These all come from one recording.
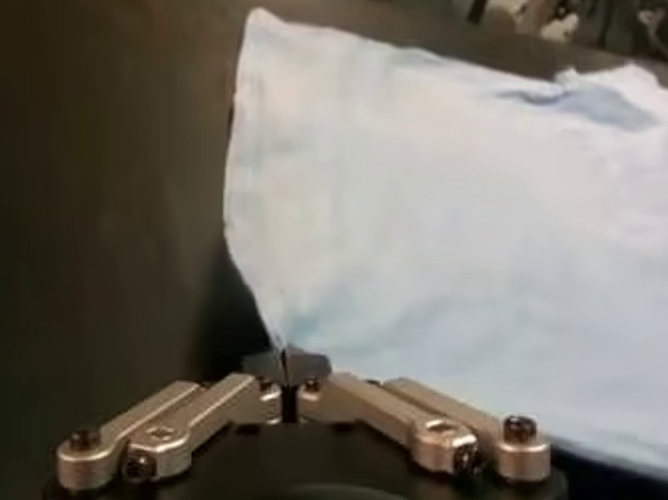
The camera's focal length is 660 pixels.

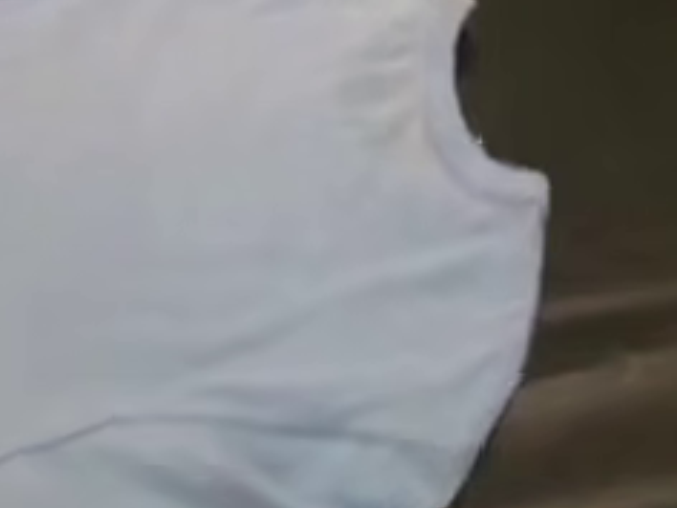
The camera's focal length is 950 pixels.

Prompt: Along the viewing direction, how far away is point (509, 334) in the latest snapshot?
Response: about 322 millimetres

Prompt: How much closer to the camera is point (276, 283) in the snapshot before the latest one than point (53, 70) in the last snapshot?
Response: 148 millimetres

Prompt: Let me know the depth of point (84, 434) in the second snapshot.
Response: about 291 millimetres

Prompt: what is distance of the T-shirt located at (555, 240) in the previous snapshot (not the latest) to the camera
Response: about 421 millimetres

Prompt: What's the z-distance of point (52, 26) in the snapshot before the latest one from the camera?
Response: about 452 millimetres

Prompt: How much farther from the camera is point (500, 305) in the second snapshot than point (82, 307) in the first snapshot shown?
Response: 53 millimetres

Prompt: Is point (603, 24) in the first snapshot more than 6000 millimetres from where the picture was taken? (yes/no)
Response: no

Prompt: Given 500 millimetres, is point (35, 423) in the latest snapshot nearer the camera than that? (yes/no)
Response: yes

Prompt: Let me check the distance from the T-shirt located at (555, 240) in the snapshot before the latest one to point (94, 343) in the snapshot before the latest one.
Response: about 284 millimetres

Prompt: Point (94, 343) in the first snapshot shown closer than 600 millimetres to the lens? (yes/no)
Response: yes

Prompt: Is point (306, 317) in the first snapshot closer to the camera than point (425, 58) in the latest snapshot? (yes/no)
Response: yes

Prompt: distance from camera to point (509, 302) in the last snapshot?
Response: about 333 millimetres

